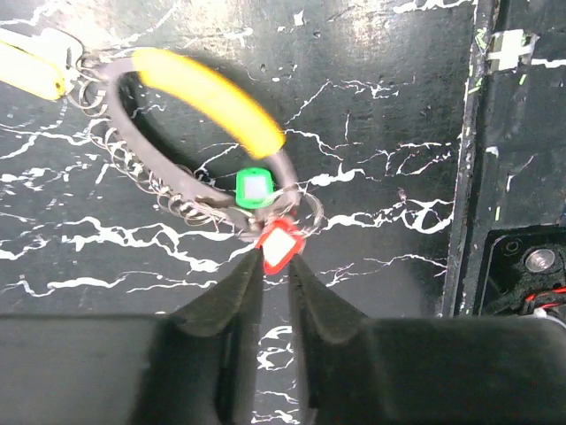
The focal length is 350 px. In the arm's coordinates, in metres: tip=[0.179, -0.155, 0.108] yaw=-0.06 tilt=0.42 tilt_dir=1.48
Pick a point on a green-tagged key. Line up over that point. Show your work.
Green-tagged key: pixel (252, 188)
Going straight down, the gripper lands at: (272, 198)
Offset right in the picture ~ -0.012 m
Offset up in the picture ~ 0.005 m
Picture right, in the arm's axes = (cos(yaw), sin(yaw)) = (cos(-0.06), sin(-0.06)) = (0.998, -0.060)
Picture up, in the arm's axes = (-sin(yaw), cos(yaw)) = (0.060, 0.998)
Move = offset right * picture right + offset up * picture up = -0.012 * (0.998, -0.060) + 0.005 * (0.060, 0.998) = (-0.012, 0.006) m
New position = tip + move = (0.179, -0.155) + (-0.012, 0.006) = (0.167, -0.149) m
Distance to move = sqrt((-0.012)**2 + 0.006**2) = 0.013 m
Lined up already (within 0.02 m)? 0.013 < 0.02, so yes
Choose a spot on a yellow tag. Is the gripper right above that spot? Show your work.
Yellow tag: pixel (31, 66)
Going straight down, the gripper lands at: (272, 198)
Offset right in the picture ~ -0.141 m
Offset up in the picture ~ 0.073 m
Picture right, in the arm's axes = (cos(yaw), sin(yaw)) = (cos(-0.06), sin(-0.06)) = (0.998, -0.060)
Picture up, in the arm's axes = (-sin(yaw), cos(yaw)) = (0.060, 0.998)
Move = offset right * picture right + offset up * picture up = -0.141 * (0.998, -0.060) + 0.073 * (0.060, 0.998) = (-0.136, 0.081) m
New position = tip + move = (0.179, -0.155) + (-0.136, 0.081) = (0.043, -0.074) m
Distance to move = sqrt((-0.136)**2 + 0.081**2) = 0.158 m
Lined up (within 0.02 m)? 0.158 >= 0.02, so no
